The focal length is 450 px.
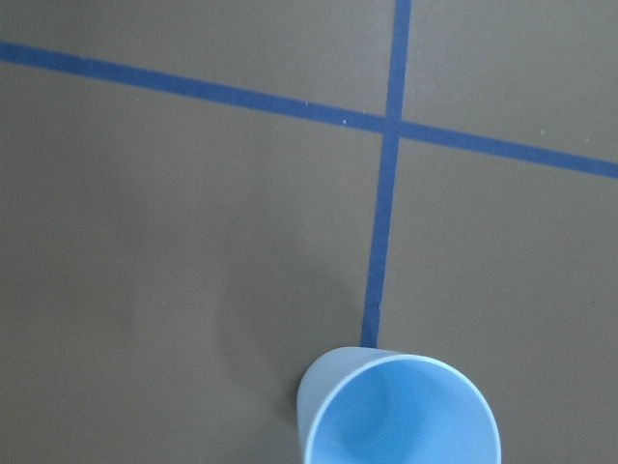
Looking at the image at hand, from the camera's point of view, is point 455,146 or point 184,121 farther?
point 455,146

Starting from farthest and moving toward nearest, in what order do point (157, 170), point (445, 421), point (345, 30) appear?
point (345, 30)
point (157, 170)
point (445, 421)

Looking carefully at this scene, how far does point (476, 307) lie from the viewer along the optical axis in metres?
0.264

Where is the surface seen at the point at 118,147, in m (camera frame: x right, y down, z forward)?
(-0.099, -0.045, 0.232)

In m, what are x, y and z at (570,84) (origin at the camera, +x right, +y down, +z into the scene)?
(0.166, -0.095, 0.284)

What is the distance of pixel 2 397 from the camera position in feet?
0.708

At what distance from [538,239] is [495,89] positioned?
3.75 inches

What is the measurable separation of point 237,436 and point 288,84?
192 mm

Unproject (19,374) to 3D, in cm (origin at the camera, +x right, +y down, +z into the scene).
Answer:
(-14.1, 6.9, 21.8)

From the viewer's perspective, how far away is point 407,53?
0.870 feet

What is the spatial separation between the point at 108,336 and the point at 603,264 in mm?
294

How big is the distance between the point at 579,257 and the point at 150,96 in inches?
10.66

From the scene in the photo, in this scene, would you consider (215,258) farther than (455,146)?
No

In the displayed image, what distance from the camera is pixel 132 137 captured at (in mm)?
234

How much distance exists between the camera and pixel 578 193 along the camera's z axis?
281 mm

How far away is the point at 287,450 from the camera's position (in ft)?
0.785

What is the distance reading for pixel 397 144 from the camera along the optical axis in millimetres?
261

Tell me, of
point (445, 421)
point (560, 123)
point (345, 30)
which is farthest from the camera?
point (560, 123)

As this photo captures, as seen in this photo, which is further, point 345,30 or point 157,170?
point 345,30

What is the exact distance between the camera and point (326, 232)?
250 mm

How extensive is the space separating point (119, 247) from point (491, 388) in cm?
22.4

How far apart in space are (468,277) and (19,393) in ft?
0.805

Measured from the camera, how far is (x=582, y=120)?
0.285 metres
